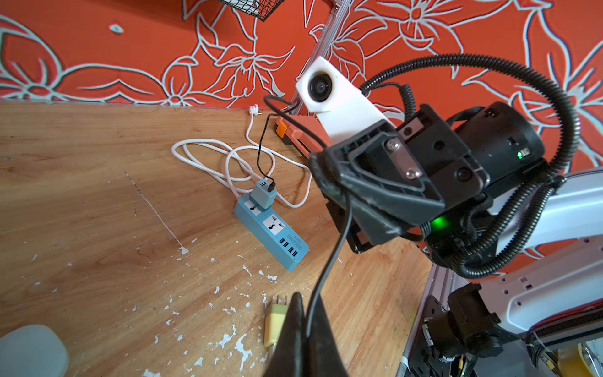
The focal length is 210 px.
1. How much jaw opening does the blue power strip at [262, 221] require? Give it in inches. Return JSON.
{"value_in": 2.1}
2. how long is the thing, the blue power strip at [262, 221]
Give it in inches. Return JSON.
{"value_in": 6.2}
3. Give the depth of the blue power strip at [262, 221] relative to the camera. Give it in inches. Return JSON.
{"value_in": 15.4}
